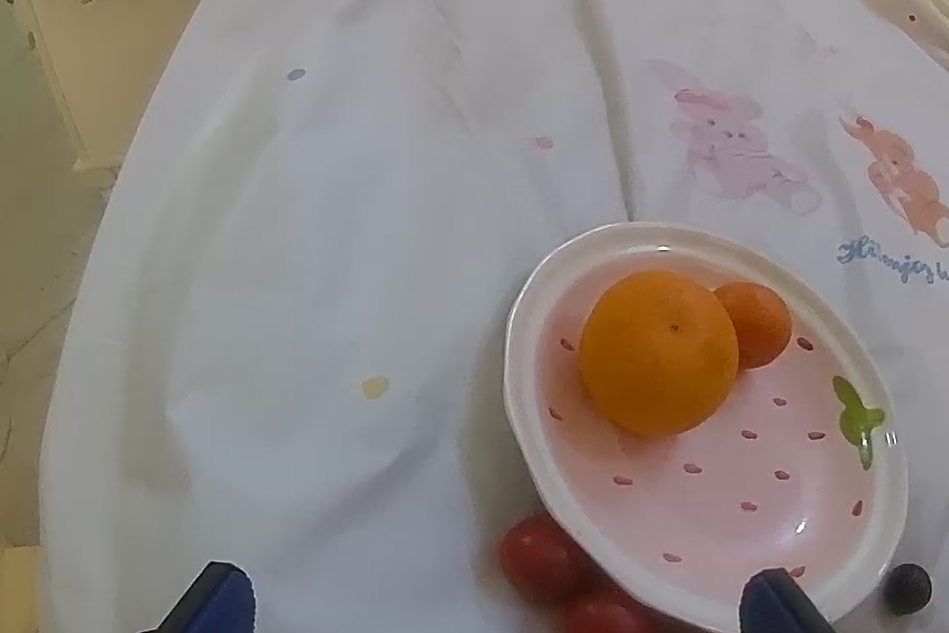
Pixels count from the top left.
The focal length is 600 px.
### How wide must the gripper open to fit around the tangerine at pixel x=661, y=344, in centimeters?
It's about 6.1 centimeters across.

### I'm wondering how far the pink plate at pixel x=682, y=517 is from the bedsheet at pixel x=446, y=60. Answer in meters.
Straight line: 0.302 meters.

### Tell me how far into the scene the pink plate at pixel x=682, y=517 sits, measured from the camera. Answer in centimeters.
Somewhere near 22.7 centimeters.

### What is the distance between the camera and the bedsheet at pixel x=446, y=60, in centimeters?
Looks like 33.1 centimeters.

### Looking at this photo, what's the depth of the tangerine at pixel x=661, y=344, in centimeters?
About 20.6 centimeters.

